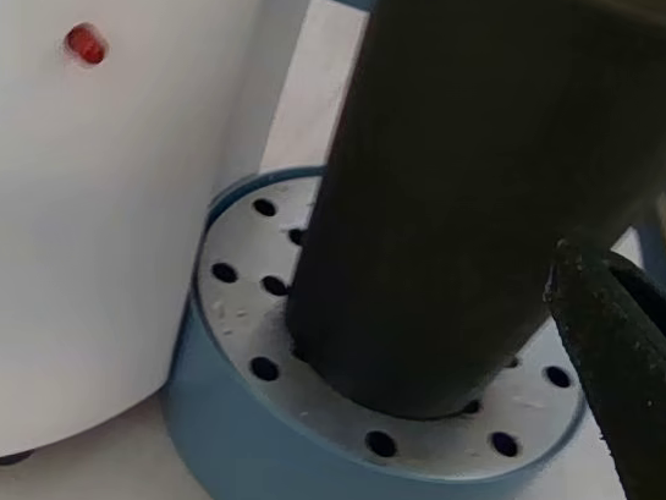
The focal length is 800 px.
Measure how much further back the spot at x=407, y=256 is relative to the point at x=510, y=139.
0.025 m

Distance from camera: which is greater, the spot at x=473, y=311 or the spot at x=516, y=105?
The spot at x=473, y=311

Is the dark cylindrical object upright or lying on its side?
Upright

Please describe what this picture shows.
A dark cylindrical object stands on a round, perforated metal surface with a blue rim, beside a white appliance-like body, with part of a dark gripper at the right edge.

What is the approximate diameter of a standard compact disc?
12 centimetres

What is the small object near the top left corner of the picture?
A small red light or button

